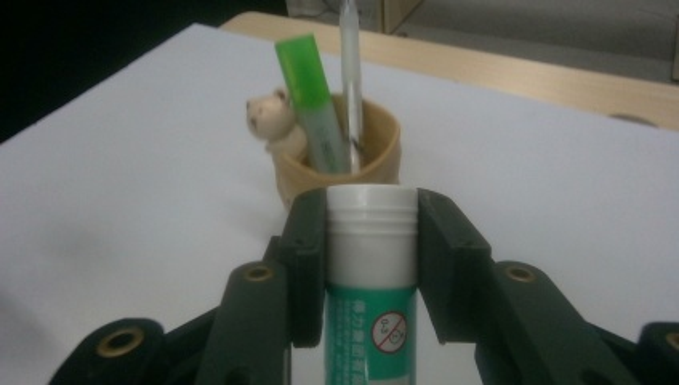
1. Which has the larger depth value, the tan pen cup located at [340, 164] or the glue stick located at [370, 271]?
The tan pen cup.
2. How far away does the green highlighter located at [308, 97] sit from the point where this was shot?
199 millimeters.
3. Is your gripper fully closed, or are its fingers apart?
My gripper is partly open, with its fingers apart on either side of a tube.
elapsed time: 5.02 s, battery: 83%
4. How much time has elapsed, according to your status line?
The elapsed time is 5.02 s.
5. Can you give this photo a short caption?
Robot gripper at a white tabletop
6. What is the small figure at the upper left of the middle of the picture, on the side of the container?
It is a small, light-coloured animal figure that looks like a bear.
